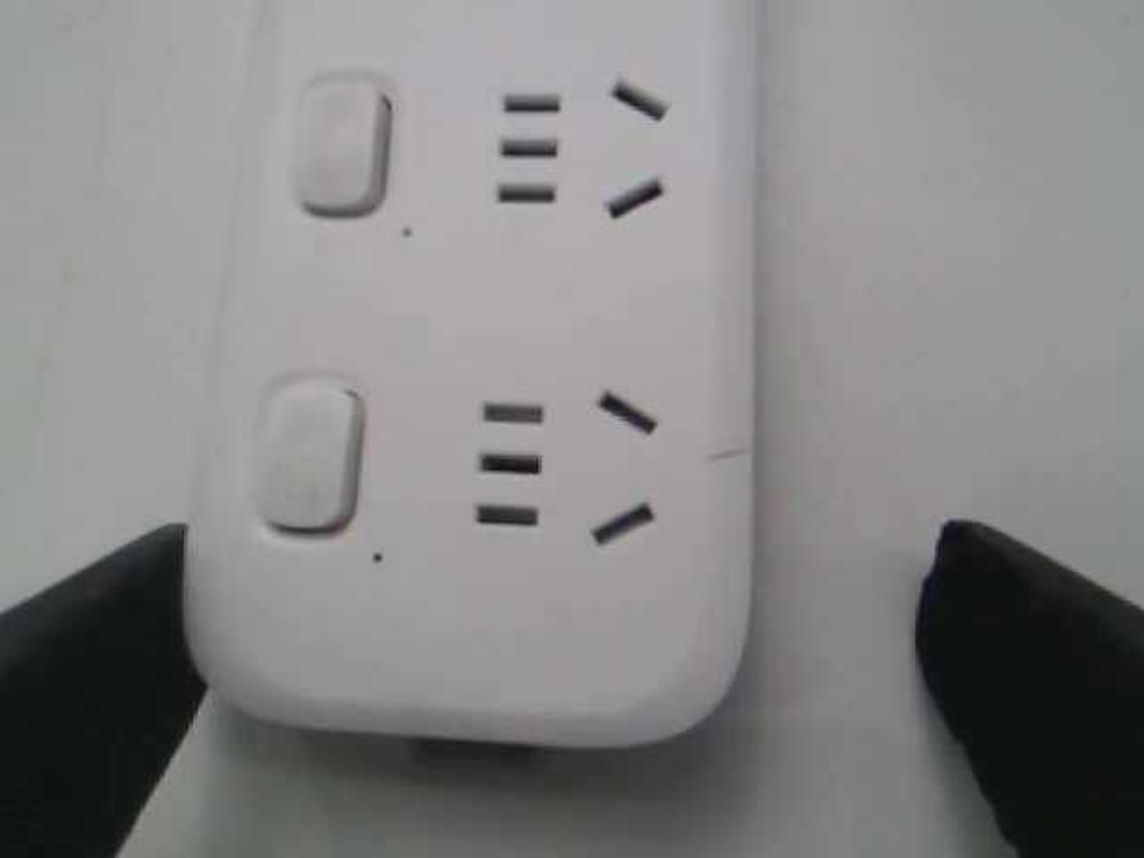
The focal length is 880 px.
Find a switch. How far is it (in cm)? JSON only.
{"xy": [344, 111], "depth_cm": 12.1}
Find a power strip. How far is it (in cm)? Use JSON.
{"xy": [471, 522], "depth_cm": 10.5}
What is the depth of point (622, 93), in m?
0.12
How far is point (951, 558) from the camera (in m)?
0.12
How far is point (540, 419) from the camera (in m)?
0.11
